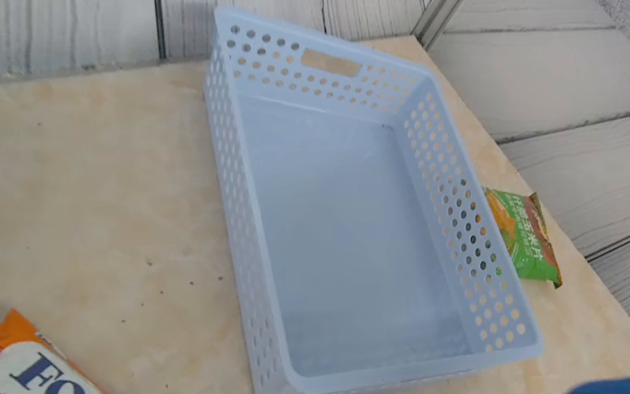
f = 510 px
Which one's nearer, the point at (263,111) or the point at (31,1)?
Looking at the point at (263,111) and the point at (31,1), the camera sits closer to the point at (31,1).
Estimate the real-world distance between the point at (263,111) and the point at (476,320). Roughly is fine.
The distance of the point at (263,111) from the point at (476,320) is about 29 centimetres.
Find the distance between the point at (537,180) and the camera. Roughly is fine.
Looking through the camera, the point at (537,180) is about 74 centimetres away.
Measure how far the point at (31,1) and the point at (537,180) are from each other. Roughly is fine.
Taking depth into account, the point at (31,1) and the point at (537,180) are 64 centimetres apart.
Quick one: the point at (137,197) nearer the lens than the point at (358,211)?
yes
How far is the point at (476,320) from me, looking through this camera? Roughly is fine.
The point at (476,320) appears at a camera distance of 47 centimetres.
